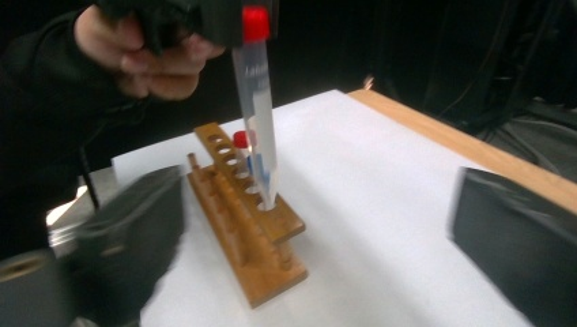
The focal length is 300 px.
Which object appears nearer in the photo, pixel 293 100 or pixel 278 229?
pixel 278 229

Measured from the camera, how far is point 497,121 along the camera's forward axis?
5.090ft

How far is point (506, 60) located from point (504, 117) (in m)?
0.291

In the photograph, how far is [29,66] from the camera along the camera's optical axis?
9.07 inches

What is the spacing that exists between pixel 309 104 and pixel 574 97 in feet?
6.364

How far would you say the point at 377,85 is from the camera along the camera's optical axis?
5.575ft

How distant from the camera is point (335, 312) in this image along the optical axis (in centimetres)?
29.0

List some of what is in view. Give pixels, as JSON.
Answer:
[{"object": "wooden rack", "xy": [248, 225]}]

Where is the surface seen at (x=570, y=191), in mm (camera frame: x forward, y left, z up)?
(427, -411, -41)

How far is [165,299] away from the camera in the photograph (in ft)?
1.024

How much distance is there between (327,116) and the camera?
0.613 meters

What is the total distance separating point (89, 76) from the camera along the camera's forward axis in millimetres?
227

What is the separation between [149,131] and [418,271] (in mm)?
1266

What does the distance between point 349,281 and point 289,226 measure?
0.104 m

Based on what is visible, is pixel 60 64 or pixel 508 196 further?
pixel 60 64

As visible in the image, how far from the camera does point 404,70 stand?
160.1 centimetres

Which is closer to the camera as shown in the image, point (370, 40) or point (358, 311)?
point (358, 311)

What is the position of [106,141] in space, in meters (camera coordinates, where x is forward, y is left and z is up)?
(1.267, 0.780, 0.095)
